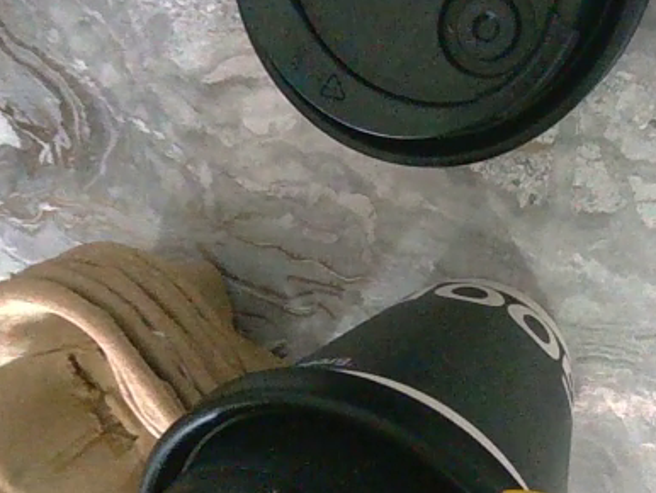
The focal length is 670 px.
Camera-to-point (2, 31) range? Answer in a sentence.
In this image, the depth of point (2, 31) is roughly 27.3 cm.
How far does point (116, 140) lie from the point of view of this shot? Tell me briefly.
The depth at point (116, 140) is 26.1 cm.
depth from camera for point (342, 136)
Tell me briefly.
The camera sees point (342, 136) at a depth of 15.7 cm.
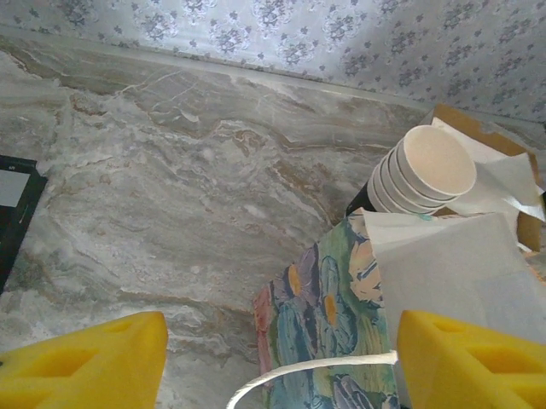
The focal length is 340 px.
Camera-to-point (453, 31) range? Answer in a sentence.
In this image, the depth of point (453, 31) is roughly 55.8 cm.
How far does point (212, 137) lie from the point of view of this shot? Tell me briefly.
The depth at point (212, 137) is 50.4 cm.
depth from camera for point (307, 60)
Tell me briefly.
The camera sees point (307, 60) at a depth of 59.7 cm.
